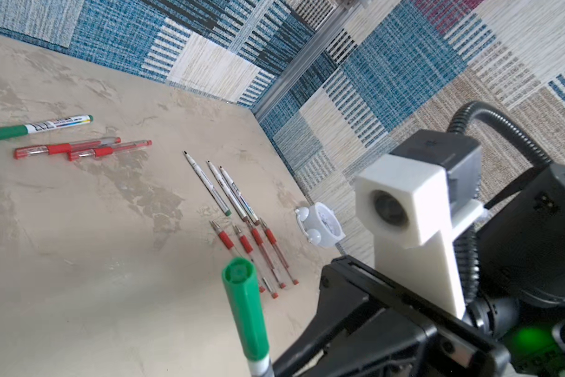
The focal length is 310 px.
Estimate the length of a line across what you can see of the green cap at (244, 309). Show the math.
True size ~ 4.2 cm
Opposite edges: (236, 258), (253, 361)
Size in the image = sqrt((253 - 236)**2 + (361 - 258)**2) = 104 px
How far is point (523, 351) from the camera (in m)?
0.220
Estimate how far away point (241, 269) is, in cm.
11.0
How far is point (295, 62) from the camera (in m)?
0.873
